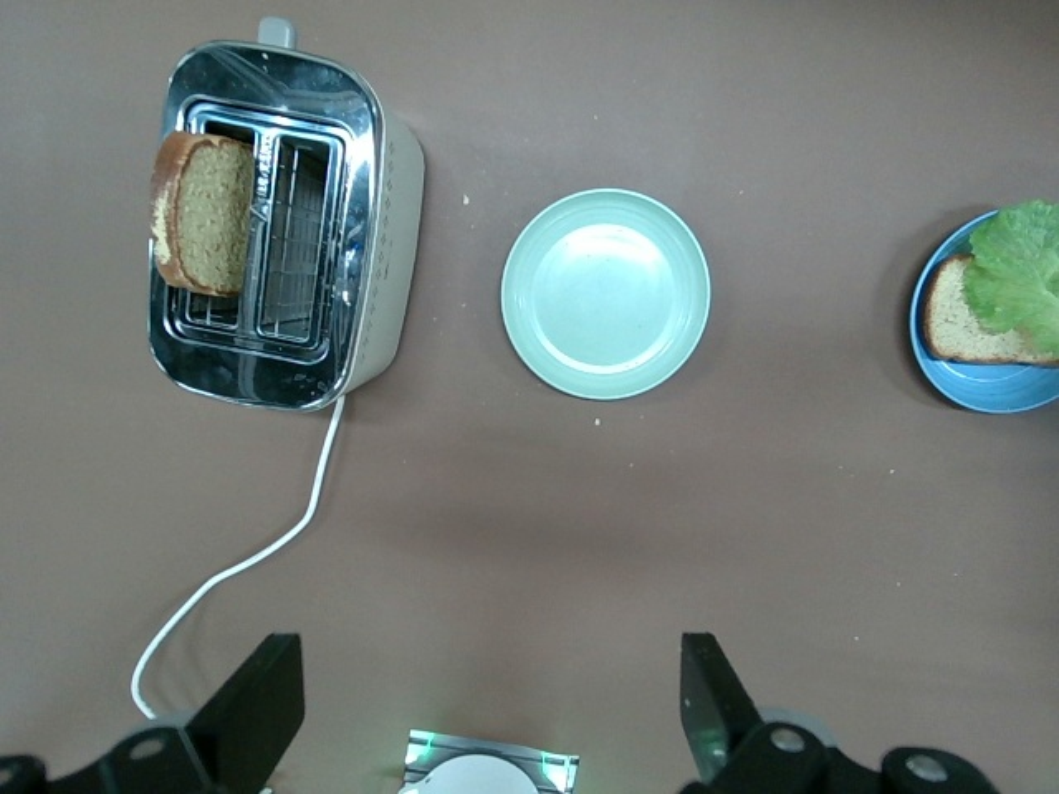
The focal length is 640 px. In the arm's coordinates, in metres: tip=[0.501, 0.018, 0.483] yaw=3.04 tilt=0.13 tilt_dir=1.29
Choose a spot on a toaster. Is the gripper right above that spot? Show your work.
Toaster: pixel (310, 330)
Spot straight below the gripper: (535, 364)
Error right in the picture ≈ -0.157 m
Error up in the picture ≈ 0.052 m
Picture right, in the arm's axes = (cos(yaw), sin(yaw)) = (cos(3.04), sin(3.04)) = (-0.995, 0.101)
Picture up, in the arm's axes = (-sin(yaw), cos(yaw)) = (-0.101, -0.995)
Move = error right × picture right + error up × picture up = -0.157 × (-0.995, 0.101) + 0.052 × (-0.101, -0.995) = (0.151, -0.068) m
Goal = tip + move = (0.501, 0.018) + (0.151, -0.068) = (0.652, -0.050) m
Distance to move = √(0.151² + (-0.068)²) = 0.166 m
Lined up (within 0.02 m)? 0.166 ≥ 0.02, so no
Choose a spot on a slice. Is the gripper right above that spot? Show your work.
Slice: pixel (204, 172)
Spot straight below the gripper: (535, 364)
Error right in the picture ≈ -0.207 m
Error up in the picture ≈ 0.158 m
Picture right, in the arm's axes = (cos(yaw), sin(yaw)) = (cos(3.04), sin(3.04)) = (-0.995, 0.101)
Picture up, in the arm's axes = (-sin(yaw), cos(yaw)) = (-0.101, -0.995)
Move = error right × picture right + error up × picture up = -0.207 × (-0.995, 0.101) + 0.158 × (-0.101, -0.995) = (0.190, -0.178) m
Goal = tip + move = (0.501, 0.018) + (0.190, -0.178) = (0.691, -0.160) m
Distance to move = √(0.190² + (-0.178)²) = 0.260 m
Lined up (within 0.02 m)? 0.260 ≥ 0.02, so no
